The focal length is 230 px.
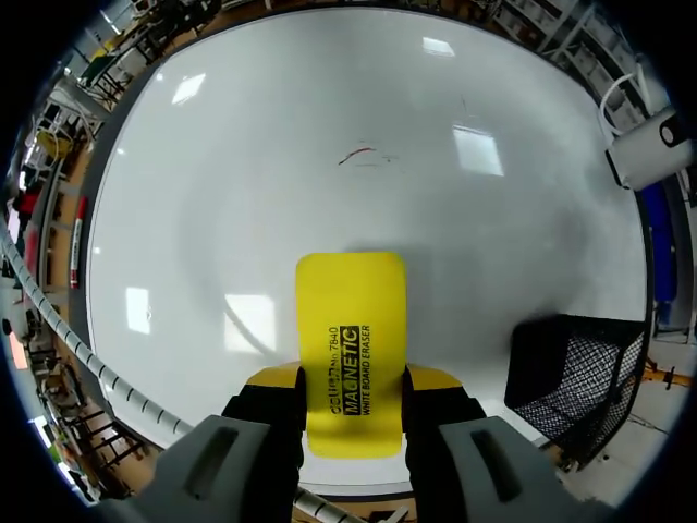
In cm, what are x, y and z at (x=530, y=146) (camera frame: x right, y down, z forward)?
(17.3, -11.8, 15.1)

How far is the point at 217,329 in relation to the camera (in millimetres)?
137

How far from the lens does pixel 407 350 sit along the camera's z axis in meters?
0.14

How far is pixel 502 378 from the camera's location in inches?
5.29

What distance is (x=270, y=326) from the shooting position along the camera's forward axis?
138 mm

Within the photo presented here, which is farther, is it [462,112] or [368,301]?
[462,112]

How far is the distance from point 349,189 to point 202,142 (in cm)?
14.6

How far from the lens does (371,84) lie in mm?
154

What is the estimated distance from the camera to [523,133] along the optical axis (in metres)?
0.15

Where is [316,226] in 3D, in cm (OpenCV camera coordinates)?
(-2.4, -2.6, 14.3)

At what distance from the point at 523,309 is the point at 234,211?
0.742 ft

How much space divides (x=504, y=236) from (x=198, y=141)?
0.885 ft

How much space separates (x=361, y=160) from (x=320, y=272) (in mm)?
94

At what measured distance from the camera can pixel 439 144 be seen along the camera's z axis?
14.9cm

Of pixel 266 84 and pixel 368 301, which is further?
pixel 266 84

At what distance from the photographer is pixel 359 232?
0.470 ft

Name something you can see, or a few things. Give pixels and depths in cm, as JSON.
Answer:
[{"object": "faint reddish scrawl", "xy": [361, 150], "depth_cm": 14.8}, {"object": "eraser", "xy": [351, 360], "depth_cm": 9.2}]
